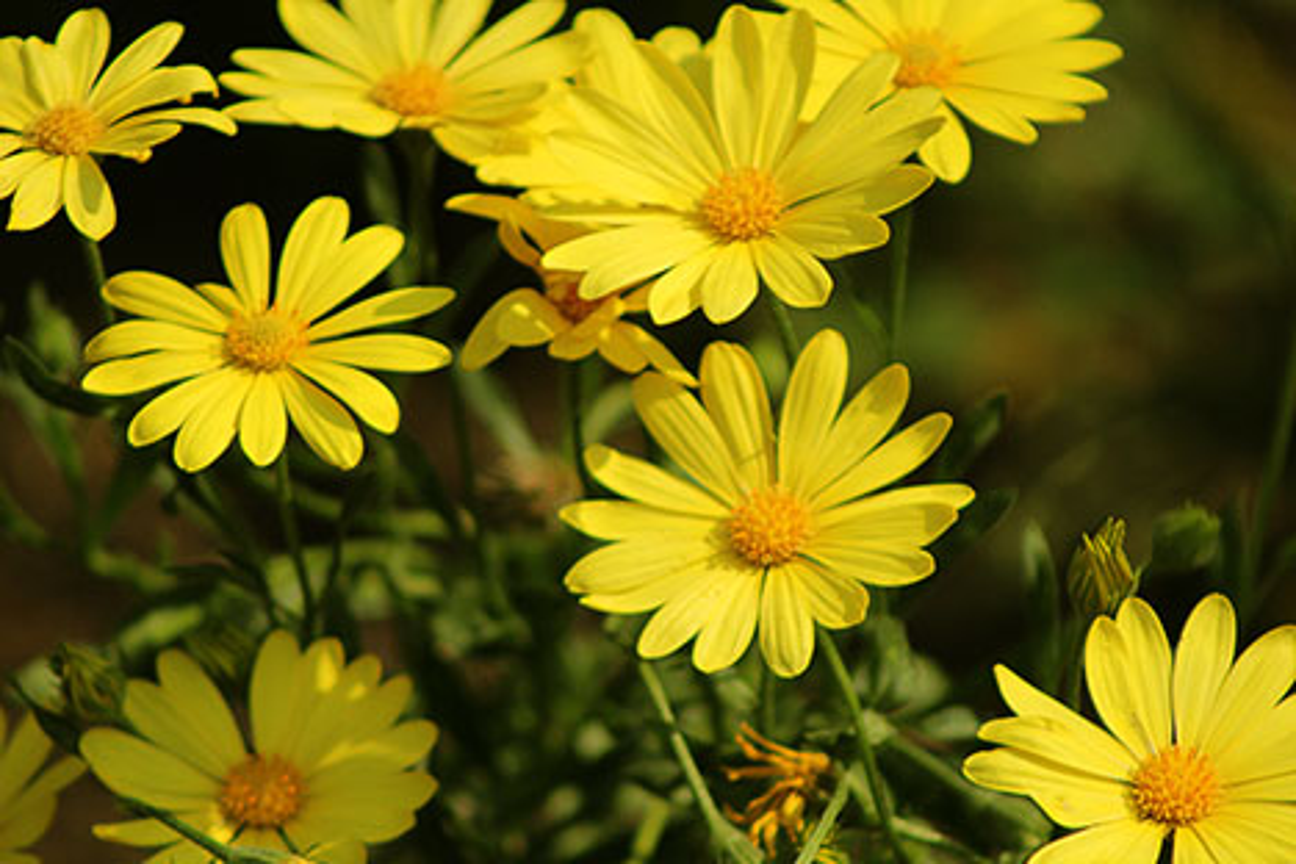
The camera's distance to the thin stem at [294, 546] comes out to 0.394 metres.
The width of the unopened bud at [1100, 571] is 0.010 metres.
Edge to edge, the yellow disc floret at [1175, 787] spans 0.012 metres.
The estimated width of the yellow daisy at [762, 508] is 0.063 metres.
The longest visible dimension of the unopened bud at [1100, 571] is 0.015 metres.
